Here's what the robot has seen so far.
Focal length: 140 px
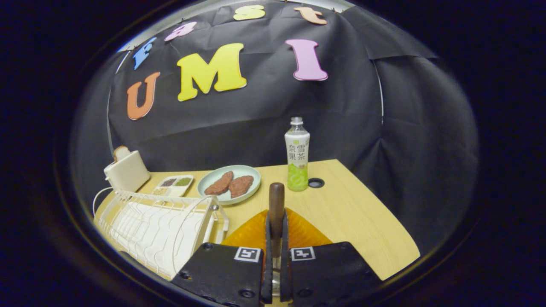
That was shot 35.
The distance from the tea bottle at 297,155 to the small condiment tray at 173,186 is 0.453 m.
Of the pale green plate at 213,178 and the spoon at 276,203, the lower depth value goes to the spoon.
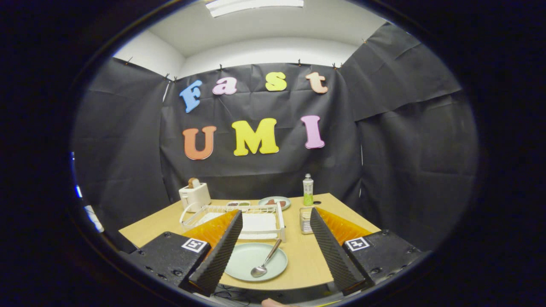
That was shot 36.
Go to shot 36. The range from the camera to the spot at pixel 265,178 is 1.029 m.
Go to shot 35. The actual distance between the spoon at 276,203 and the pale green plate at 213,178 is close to 0.387 m.
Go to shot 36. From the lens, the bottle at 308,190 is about 0.739 m away.
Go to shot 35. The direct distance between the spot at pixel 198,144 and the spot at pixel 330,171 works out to 0.586 m.
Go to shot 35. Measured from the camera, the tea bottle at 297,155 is 0.310 m away.
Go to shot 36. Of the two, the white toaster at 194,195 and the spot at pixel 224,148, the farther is the spot at pixel 224,148.
